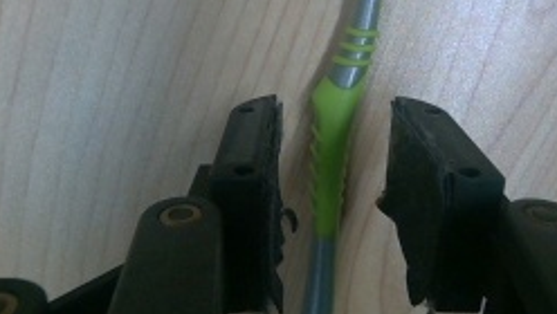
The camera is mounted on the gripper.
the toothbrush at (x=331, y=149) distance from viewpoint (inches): 4.6
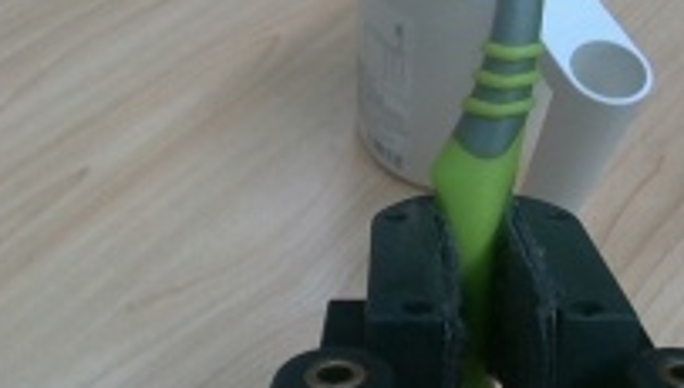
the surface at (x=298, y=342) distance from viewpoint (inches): 9.6
